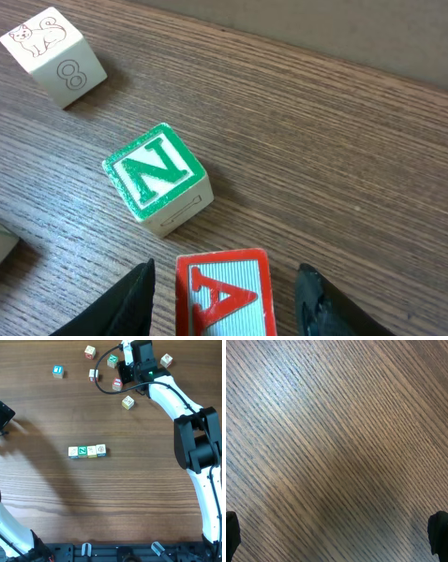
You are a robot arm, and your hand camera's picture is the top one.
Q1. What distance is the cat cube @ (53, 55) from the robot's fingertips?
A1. The Euclidean distance from the gripper fingertips to the cat cube @ (53, 55) is 4.9 in.

